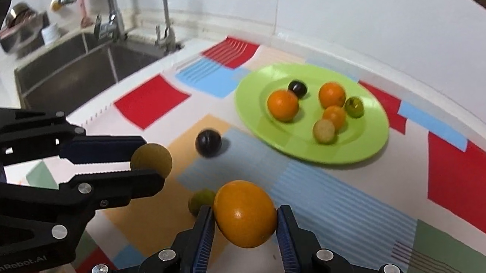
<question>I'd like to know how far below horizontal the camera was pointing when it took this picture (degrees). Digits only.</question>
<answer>44</answer>
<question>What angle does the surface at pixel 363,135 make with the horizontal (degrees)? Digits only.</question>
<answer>18</answer>
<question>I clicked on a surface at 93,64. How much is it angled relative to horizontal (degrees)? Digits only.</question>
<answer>82</answer>
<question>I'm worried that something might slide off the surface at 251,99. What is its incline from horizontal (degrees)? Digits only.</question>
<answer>16</answer>
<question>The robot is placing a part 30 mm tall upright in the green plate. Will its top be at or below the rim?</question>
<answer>Nope</answer>
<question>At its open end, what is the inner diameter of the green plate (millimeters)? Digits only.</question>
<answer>195</answer>
